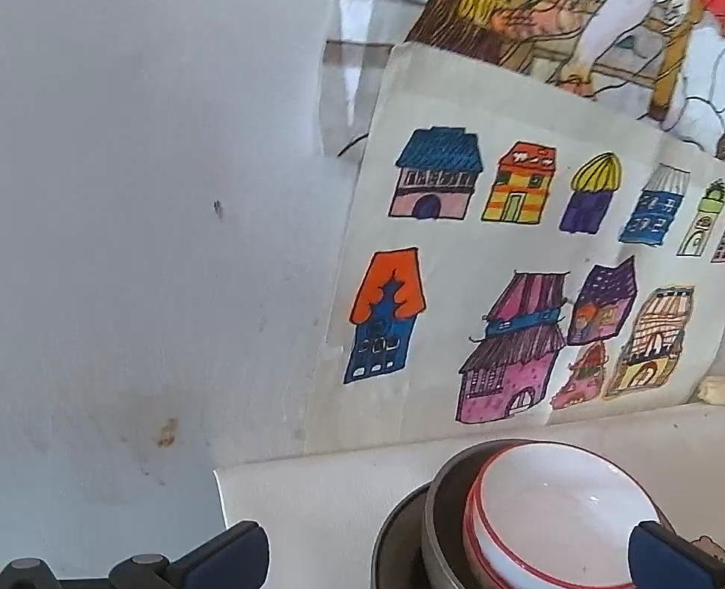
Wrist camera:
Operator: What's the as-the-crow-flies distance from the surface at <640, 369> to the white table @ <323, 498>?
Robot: about 283 mm
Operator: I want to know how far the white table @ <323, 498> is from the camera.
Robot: about 297 mm
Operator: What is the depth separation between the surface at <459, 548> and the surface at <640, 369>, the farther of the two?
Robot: about 207 mm
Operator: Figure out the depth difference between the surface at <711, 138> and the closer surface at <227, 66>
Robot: about 111 mm
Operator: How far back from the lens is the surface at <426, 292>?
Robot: about 314 mm
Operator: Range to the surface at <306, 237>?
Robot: about 274 mm
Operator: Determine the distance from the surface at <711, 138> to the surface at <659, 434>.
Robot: about 240 mm
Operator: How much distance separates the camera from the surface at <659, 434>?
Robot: about 397 mm
